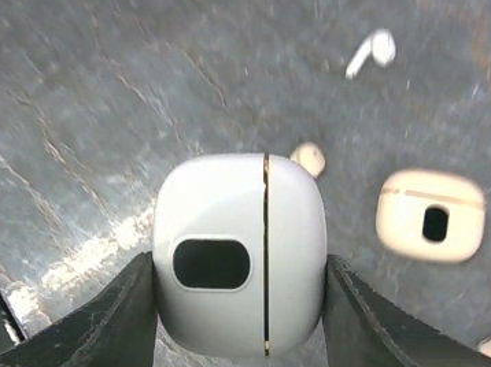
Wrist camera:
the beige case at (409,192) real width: 5 cm
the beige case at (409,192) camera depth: 27 cm
